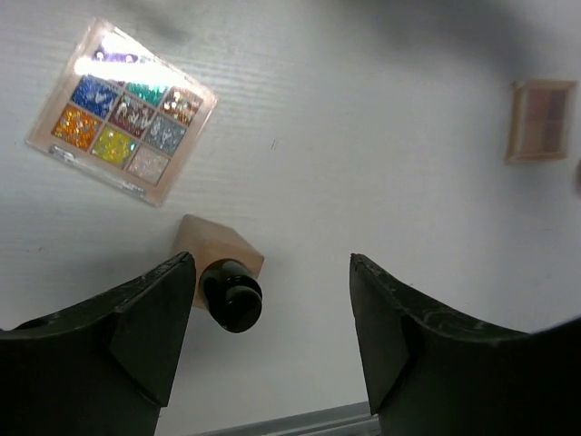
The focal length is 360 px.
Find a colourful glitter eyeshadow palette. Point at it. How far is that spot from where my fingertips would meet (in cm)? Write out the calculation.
Where the fingertips would meet: pixel (270, 261), depth: about 14.9 cm
Colourful glitter eyeshadow palette: pixel (123, 117), depth: about 18.9 cm
Ahead = object depth - fingertip depth = 18.9 - 14.9 = 4.0 cm
Right of the fingertips: about -8.0 cm
Down from the fingertips: about -7.2 cm
Distance = sqrt(ahead^2 + right^2 + down^2) = sqrt(4.0^2 + (-8.0)^2 + (-7.2)^2) = 11.5 cm
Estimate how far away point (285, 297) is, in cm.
25.2
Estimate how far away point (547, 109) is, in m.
0.306
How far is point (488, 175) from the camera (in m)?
0.303
